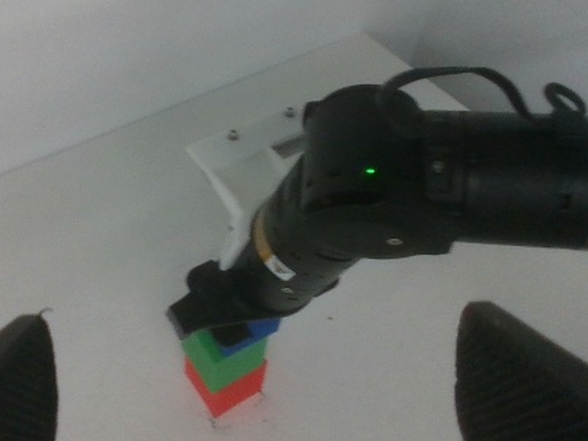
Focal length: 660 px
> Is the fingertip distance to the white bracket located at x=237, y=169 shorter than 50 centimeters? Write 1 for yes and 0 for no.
1
